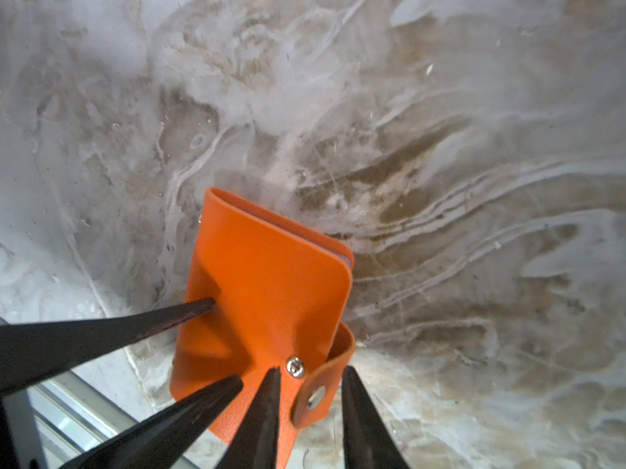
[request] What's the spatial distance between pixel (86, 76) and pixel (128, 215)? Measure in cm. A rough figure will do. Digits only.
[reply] 7
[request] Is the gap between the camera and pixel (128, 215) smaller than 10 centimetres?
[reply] nope
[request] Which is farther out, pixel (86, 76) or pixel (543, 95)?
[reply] pixel (86, 76)
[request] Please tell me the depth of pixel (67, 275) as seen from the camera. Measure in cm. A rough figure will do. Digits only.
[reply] 17
